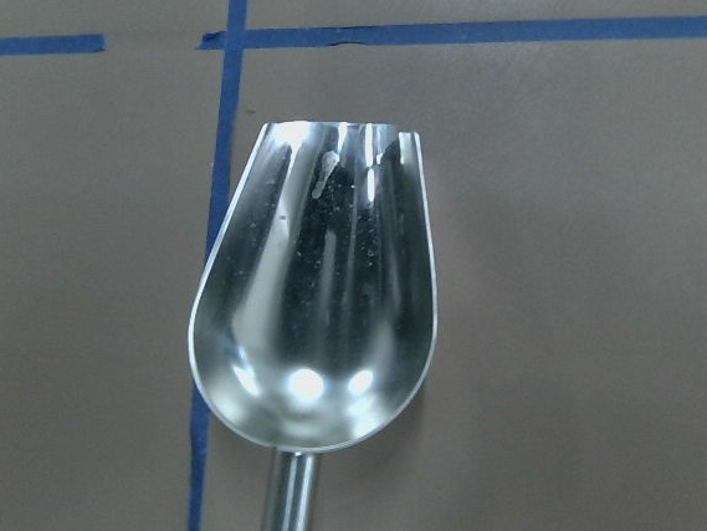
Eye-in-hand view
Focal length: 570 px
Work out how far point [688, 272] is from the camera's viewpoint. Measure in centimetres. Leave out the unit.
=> 24.4
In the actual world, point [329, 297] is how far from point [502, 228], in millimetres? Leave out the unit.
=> 84
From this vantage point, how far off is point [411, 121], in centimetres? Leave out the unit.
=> 27.1
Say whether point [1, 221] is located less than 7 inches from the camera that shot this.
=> No.
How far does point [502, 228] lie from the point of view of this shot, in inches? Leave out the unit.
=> 10.2
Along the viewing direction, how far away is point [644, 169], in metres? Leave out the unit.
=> 0.252
